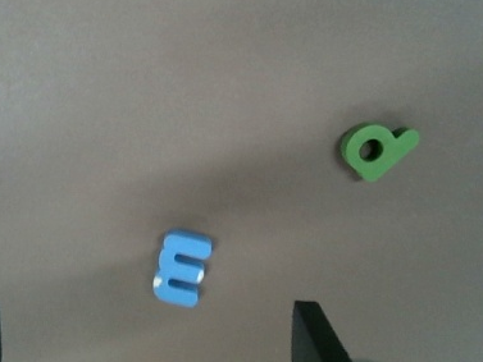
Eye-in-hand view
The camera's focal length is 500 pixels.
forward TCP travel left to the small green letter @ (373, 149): 7.9 cm
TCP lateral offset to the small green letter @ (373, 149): right 10.5 cm
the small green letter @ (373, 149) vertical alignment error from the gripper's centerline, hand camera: up 5.2 cm
